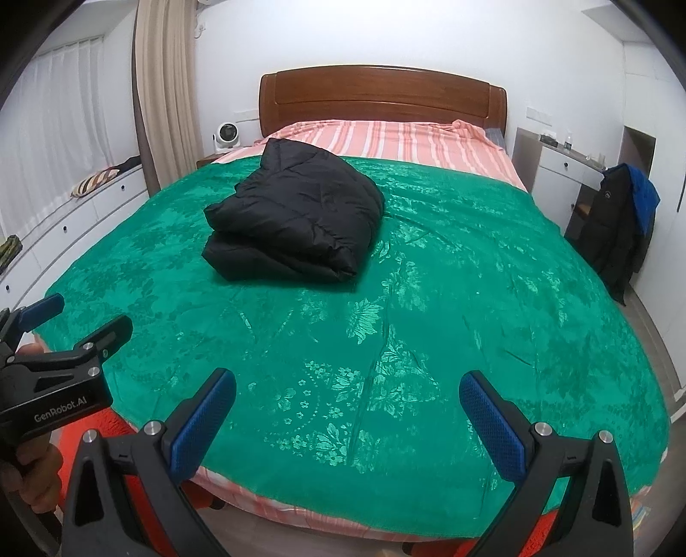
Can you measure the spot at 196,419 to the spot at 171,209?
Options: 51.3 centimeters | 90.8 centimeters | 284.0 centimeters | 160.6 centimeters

90.8 centimeters

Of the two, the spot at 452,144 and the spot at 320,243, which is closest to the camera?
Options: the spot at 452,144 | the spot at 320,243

the spot at 320,243

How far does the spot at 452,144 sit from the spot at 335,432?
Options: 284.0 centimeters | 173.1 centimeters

173.1 centimeters

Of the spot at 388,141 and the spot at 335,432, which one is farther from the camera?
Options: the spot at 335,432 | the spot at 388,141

the spot at 388,141

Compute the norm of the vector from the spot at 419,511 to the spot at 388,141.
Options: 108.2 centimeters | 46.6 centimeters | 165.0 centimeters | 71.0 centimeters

165.0 centimeters

